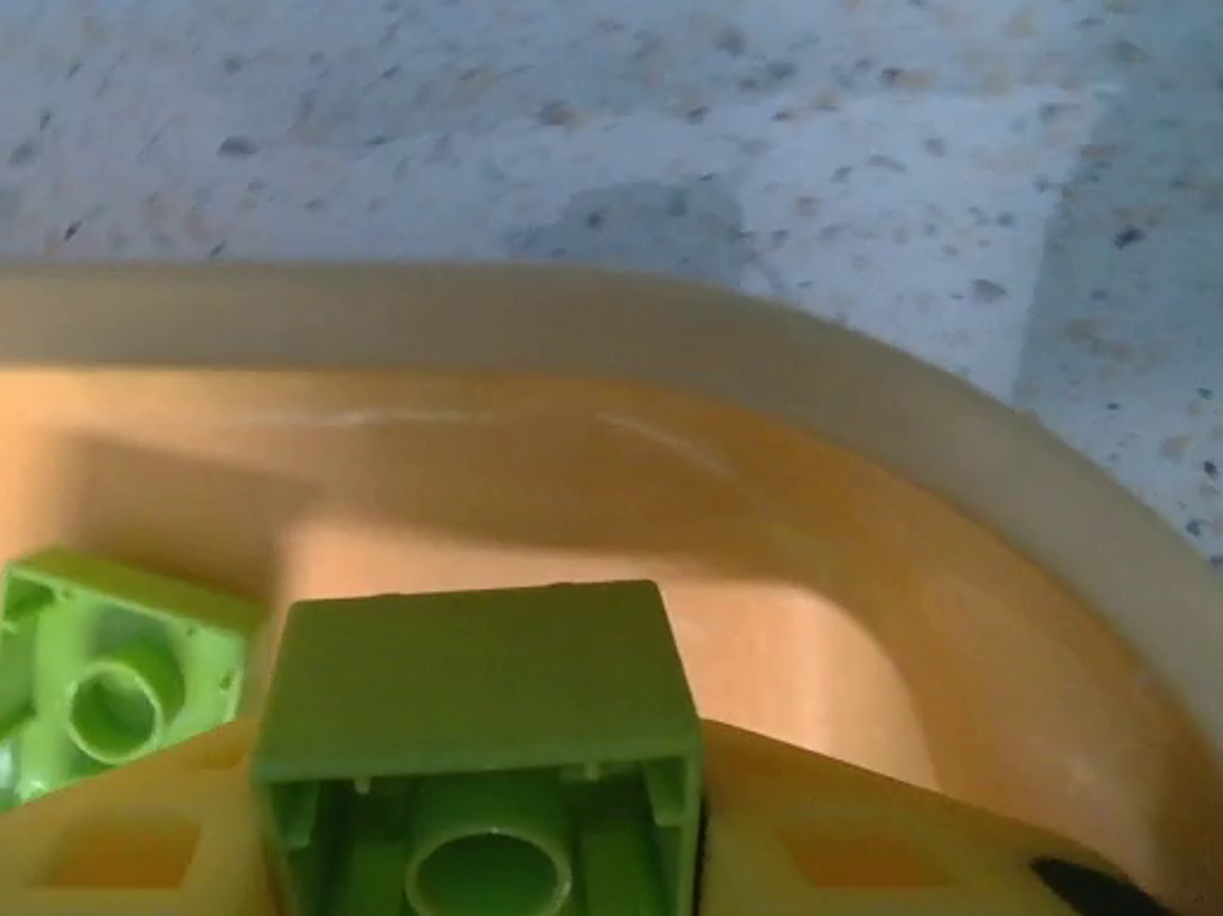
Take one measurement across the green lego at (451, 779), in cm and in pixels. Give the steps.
Physical size: about 3.2 cm
Opposite edges: (254, 779), (699, 779)
Apparent size = 699 - 254 = 445 px
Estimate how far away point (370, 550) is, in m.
0.116
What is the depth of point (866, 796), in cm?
7.1
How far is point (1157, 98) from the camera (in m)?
0.100
